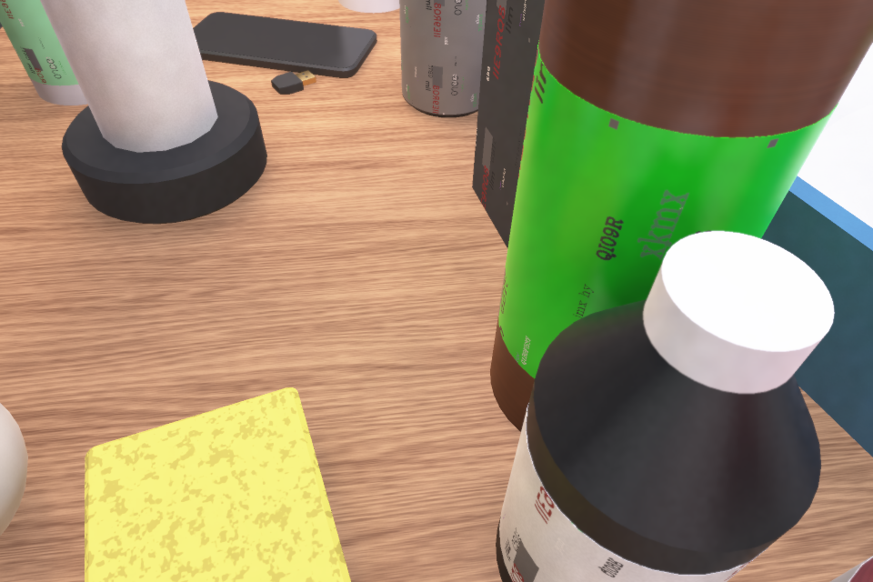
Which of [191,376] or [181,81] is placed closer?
[191,376]

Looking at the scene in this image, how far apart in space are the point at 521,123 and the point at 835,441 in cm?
19.1

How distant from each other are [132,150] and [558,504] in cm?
29.2

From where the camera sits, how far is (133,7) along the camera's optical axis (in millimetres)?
268

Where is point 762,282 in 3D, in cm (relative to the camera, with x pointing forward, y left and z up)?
(10.9, -6.1, 0.2)

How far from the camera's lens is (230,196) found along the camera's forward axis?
0.34m

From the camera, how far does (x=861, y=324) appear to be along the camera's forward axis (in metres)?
0.23

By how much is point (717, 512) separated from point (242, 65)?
0.45 metres

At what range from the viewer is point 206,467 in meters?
0.20

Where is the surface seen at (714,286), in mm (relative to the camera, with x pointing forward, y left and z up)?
(108, -51, 1)

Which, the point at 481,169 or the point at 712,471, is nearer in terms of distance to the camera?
the point at 712,471

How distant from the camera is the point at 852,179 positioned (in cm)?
32.9

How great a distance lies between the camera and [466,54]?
37.5 cm

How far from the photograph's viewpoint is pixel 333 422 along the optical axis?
24.8cm

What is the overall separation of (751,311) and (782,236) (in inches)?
6.79

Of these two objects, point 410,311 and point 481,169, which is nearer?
point 410,311

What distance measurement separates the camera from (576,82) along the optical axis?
0.454ft

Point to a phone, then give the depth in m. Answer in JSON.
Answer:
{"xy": [284, 44], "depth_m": 0.465}
